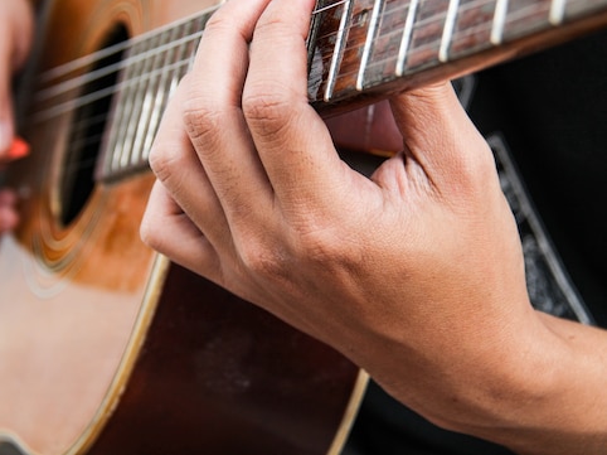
**Order the fret at <359, 20> and the sound hole at <88, 127> by distance to the camera: which is closest?**
The fret

